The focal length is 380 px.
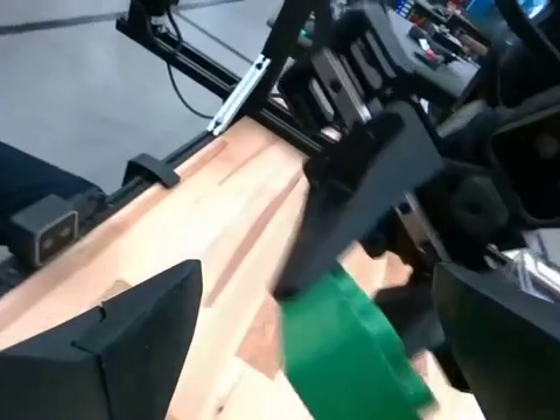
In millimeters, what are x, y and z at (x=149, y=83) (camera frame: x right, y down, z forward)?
(-772, -752, 2263)

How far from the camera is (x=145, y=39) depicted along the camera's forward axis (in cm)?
69.0

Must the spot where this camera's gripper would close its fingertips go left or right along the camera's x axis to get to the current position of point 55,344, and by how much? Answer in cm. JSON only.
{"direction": "left", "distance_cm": 4.7}

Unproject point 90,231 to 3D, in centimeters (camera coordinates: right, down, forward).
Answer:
(-19.0, 2.2, 38.2)

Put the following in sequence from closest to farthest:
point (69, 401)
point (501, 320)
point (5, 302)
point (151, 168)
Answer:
point (69, 401) < point (501, 320) < point (5, 302) < point (151, 168)

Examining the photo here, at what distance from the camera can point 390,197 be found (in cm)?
13.6

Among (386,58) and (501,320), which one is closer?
(501,320)

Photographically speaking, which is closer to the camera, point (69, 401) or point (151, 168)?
point (69, 401)

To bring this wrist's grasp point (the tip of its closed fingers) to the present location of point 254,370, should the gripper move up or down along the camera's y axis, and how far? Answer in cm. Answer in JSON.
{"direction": "down", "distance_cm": 13.2}

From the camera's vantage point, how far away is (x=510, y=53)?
195 mm

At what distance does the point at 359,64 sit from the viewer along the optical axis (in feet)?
0.563

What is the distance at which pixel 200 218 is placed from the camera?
46.3cm

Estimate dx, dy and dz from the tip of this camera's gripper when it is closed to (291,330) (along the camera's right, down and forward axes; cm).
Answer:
(-0.8, 1.6, 0.3)

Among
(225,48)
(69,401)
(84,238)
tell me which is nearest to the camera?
(69,401)

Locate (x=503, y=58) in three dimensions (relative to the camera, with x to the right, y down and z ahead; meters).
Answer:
(0.120, -0.081, 0.201)

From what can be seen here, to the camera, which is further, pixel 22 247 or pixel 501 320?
pixel 22 247

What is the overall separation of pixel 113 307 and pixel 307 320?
56mm

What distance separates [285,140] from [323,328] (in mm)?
611

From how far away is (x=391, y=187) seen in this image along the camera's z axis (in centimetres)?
13.7

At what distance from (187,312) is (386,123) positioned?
100 mm

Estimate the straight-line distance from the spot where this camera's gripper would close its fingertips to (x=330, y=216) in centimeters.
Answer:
3.4

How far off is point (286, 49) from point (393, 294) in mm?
535

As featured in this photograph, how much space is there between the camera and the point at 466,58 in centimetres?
121.7

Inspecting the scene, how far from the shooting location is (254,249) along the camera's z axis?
0.468 meters

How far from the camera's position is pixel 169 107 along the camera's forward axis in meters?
2.165

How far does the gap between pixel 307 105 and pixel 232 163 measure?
0.386 m

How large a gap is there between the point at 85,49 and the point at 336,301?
2576 mm
